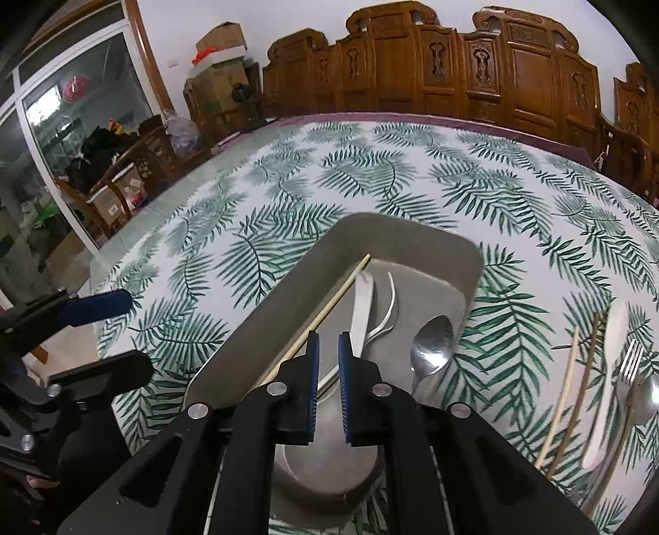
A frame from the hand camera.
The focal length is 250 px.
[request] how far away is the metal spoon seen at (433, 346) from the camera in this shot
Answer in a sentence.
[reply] In this image, the depth of the metal spoon seen at (433, 346) is roughly 158 millimetres.
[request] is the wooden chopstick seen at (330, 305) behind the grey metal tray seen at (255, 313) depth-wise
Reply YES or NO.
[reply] YES
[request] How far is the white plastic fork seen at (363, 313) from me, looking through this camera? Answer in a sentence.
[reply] The depth of the white plastic fork seen at (363, 313) is 201 millimetres.
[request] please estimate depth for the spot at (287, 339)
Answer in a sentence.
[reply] Relative to the camera, the spot at (287, 339) sits at a depth of 202 millimetres.
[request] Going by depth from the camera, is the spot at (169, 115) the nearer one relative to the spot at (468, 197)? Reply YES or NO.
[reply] NO
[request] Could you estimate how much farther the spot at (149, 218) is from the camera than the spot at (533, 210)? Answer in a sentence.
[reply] The difference in camera distance, the spot at (149, 218) minus the spot at (533, 210), is 290 millimetres.
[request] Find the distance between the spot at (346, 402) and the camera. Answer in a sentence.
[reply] The range from the camera to the spot at (346, 402) is 77 millimetres.
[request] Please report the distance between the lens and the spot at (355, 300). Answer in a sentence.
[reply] The distance from the camera to the spot at (355, 300) is 212 millimetres.
